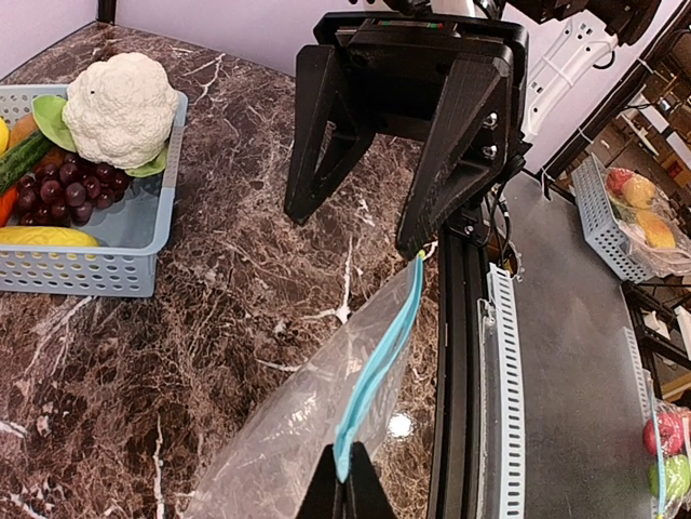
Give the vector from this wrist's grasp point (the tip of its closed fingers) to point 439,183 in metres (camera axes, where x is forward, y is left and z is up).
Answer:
(0.036, -0.035, 0.082)

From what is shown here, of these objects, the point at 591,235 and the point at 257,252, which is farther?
the point at 591,235

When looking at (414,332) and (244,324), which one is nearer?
(244,324)

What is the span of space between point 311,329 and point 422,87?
245 mm

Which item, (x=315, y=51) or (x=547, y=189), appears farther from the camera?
(x=547, y=189)

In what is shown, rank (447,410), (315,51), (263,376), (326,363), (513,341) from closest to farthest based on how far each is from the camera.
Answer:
(315,51) < (263,376) < (326,363) < (447,410) < (513,341)

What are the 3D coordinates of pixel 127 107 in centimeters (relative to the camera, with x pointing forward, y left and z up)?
(25.3, 17.0, 12.6)

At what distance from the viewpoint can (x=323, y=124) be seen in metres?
0.150

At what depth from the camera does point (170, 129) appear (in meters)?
0.290

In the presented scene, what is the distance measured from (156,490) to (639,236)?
2.743 feet

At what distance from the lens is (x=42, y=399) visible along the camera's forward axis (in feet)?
0.697

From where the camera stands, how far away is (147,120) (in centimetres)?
26.8

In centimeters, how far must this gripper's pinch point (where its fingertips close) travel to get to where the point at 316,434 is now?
20.9

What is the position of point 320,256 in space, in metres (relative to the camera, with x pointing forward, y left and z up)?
(0.391, 0.017, 0.005)

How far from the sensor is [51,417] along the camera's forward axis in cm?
20.8

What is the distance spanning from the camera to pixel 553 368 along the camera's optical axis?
426 millimetres

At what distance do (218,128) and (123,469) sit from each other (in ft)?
1.326

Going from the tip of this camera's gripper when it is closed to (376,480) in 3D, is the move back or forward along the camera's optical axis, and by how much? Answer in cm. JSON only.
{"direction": "back", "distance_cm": 2.2}

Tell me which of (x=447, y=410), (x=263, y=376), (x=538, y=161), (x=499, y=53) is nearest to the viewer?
(x=499, y=53)

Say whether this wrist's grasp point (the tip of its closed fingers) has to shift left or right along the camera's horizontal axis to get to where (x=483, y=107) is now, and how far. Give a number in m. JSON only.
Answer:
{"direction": "right", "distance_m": 0.050}

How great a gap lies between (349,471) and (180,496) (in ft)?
0.735

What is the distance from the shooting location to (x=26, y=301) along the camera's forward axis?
24.5cm

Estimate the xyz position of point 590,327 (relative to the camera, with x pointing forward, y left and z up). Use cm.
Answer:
(51.1, -42.3, -10.9)

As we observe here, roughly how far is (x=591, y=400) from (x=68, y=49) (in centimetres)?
99.3

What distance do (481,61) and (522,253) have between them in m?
0.491

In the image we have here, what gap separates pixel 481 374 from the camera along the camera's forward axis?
0.378 metres

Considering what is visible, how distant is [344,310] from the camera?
0.365 m
